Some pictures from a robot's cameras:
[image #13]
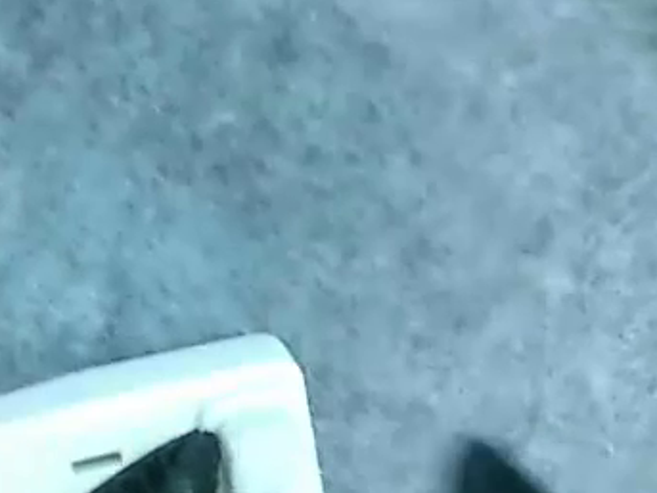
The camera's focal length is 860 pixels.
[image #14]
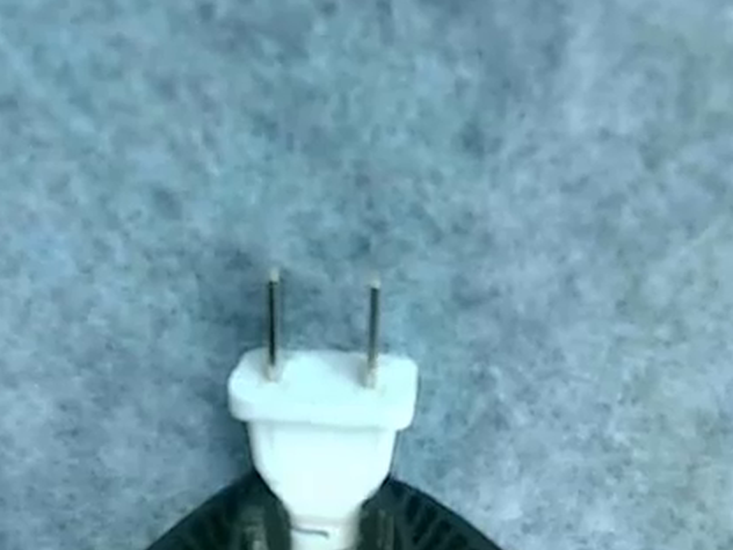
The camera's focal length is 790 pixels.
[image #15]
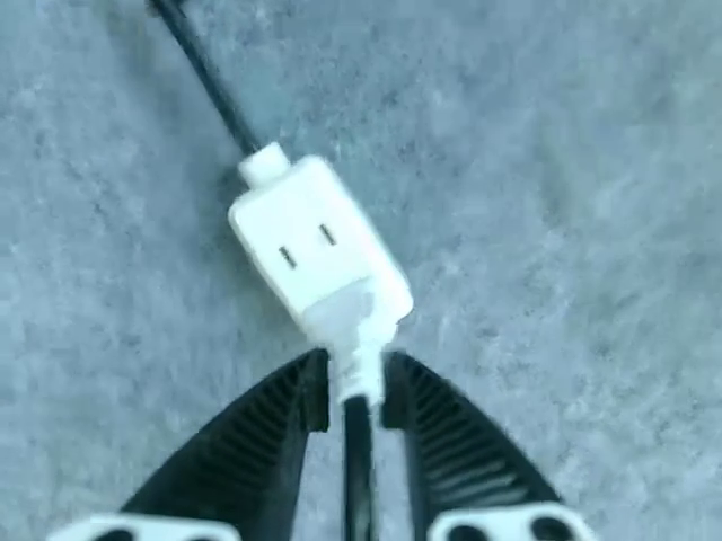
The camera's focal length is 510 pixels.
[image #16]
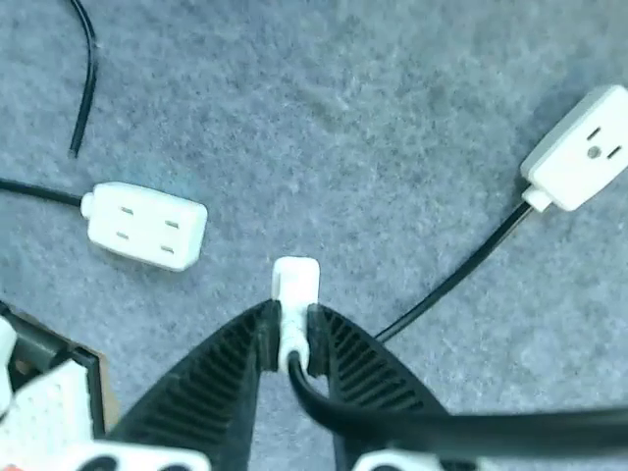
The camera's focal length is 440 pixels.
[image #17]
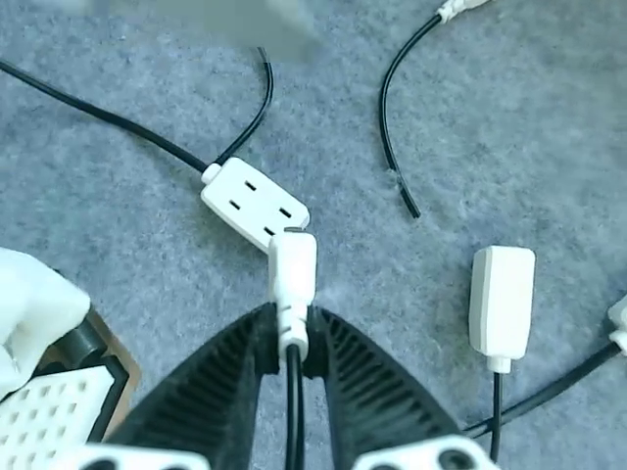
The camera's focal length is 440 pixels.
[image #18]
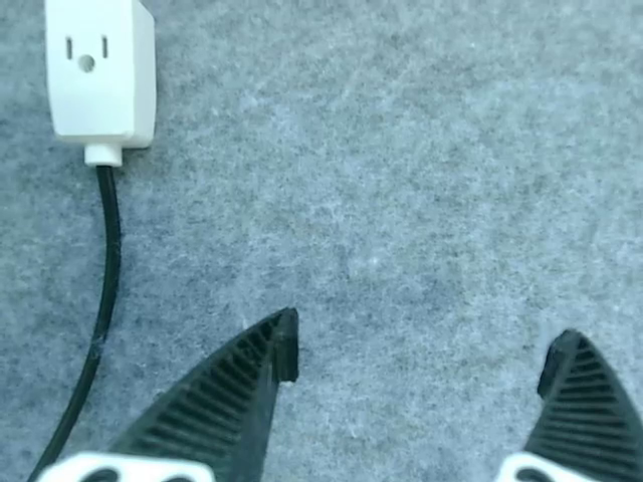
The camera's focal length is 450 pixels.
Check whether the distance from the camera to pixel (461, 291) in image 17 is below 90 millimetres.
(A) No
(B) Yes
A
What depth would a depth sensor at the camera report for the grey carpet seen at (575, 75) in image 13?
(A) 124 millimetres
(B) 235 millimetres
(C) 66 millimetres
A
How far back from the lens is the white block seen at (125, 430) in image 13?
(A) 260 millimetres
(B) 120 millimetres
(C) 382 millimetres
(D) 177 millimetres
B
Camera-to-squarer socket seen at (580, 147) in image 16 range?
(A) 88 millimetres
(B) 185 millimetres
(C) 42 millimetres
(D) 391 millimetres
B
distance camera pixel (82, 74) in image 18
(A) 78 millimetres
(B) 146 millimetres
B
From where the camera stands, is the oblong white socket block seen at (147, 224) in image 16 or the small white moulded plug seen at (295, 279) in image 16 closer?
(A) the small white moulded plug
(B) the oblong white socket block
A
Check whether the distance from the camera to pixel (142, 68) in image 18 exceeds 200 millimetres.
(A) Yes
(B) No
B
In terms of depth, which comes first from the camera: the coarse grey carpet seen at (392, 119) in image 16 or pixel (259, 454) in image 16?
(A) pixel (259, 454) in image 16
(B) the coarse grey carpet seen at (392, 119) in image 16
B
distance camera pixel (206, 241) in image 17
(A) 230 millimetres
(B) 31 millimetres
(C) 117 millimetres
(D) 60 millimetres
A
